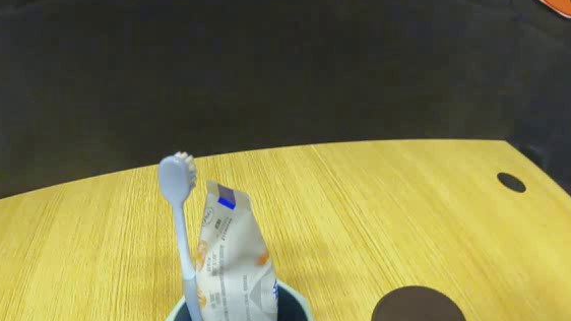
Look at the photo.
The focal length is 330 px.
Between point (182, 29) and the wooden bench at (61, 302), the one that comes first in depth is the wooden bench at (61, 302).
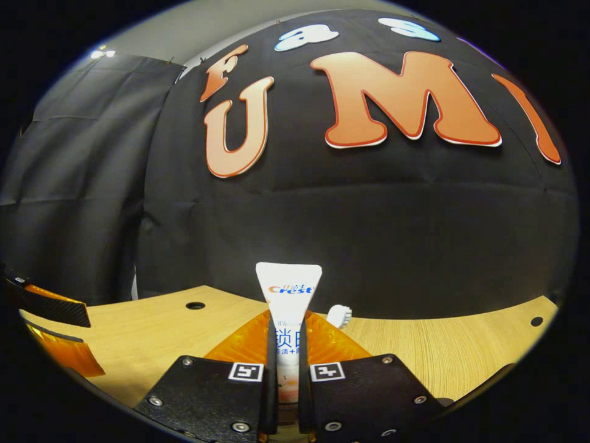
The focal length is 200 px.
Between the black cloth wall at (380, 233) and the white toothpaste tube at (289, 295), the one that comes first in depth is the white toothpaste tube.
